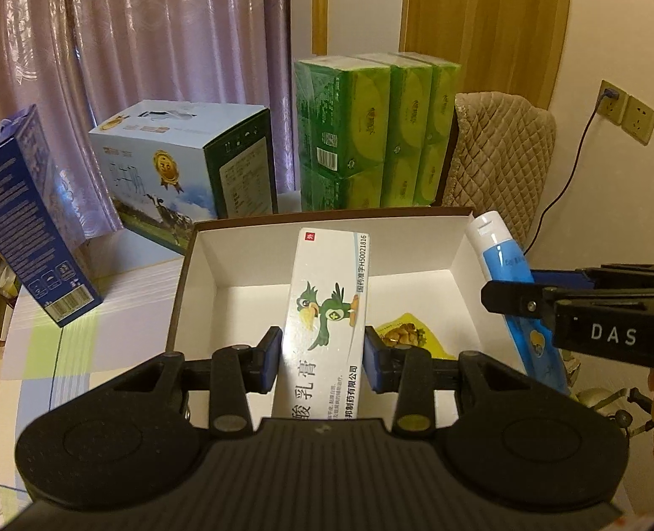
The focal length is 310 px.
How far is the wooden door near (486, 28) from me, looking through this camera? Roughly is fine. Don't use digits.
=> Forty-two centimetres.
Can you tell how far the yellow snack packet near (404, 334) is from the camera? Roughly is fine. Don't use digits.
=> Thirty-five centimetres.
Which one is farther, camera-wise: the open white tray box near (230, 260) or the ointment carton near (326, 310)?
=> The open white tray box.
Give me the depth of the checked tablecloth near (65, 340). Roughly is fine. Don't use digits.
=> Thirty-three centimetres.
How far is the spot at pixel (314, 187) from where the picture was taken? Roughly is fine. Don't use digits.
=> Forty-one centimetres.
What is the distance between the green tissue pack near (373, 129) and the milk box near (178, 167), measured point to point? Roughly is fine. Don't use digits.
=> Twenty-three centimetres.
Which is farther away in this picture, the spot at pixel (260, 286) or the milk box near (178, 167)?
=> The spot at pixel (260, 286).
